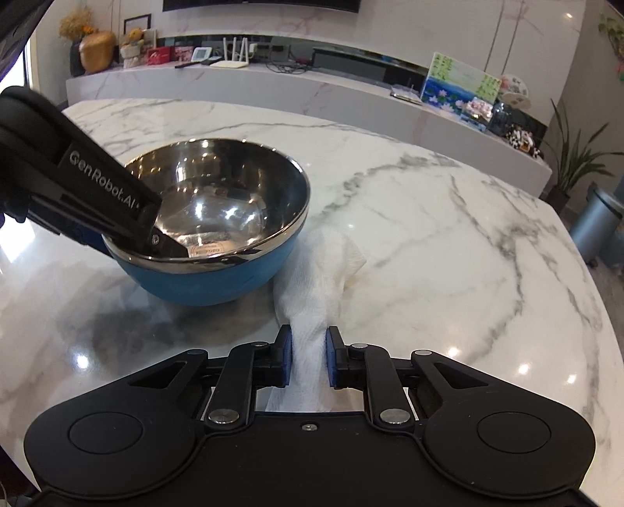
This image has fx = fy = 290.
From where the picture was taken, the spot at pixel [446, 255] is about 258 millimeters away.
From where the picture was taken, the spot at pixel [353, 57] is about 1292 millimeters away.
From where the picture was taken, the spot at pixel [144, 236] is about 106 millimeters away.
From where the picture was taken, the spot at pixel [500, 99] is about 1106 millimeters away.
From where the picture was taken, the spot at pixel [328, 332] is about 126 millimeters away.
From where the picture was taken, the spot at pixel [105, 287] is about 177 millimeters away.
